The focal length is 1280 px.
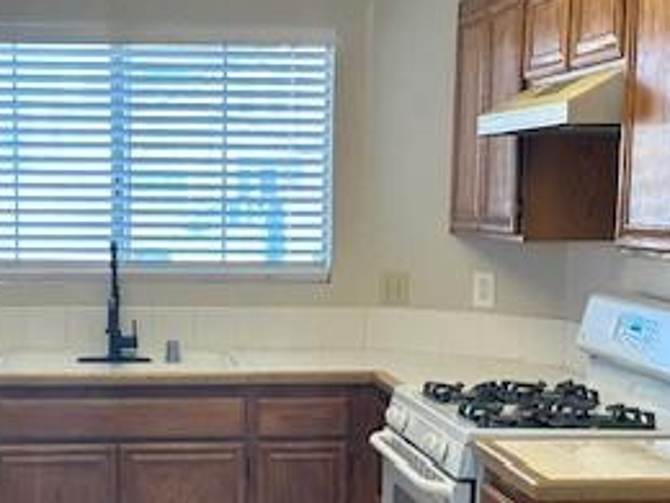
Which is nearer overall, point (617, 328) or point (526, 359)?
point (617, 328)

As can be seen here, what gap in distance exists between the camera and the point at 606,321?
3.59 meters

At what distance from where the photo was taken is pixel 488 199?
4028 mm

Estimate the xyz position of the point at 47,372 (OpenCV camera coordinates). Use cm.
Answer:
(-91, 38, 399)

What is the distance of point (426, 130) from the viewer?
458 cm

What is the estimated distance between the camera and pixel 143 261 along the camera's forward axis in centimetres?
466

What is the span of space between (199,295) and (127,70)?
2.79ft

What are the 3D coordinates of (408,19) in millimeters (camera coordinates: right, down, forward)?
(248, -807, 4621)

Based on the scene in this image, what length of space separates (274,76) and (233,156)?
0.32m

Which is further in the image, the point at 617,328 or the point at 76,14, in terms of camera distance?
the point at 76,14

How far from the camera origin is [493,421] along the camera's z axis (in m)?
3.12

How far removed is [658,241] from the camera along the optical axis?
2.96 metres

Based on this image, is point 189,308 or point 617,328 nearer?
point 617,328

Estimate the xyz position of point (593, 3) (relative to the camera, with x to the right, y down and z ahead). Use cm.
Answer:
(64, -61, 334)

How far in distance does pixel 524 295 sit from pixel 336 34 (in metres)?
1.18

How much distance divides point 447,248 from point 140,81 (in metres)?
1.25

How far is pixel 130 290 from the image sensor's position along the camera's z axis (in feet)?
15.2

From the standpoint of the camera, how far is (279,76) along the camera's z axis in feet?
15.4

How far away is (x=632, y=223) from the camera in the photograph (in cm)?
309

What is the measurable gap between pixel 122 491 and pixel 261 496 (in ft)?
1.49

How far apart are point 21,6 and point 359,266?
1.53 m
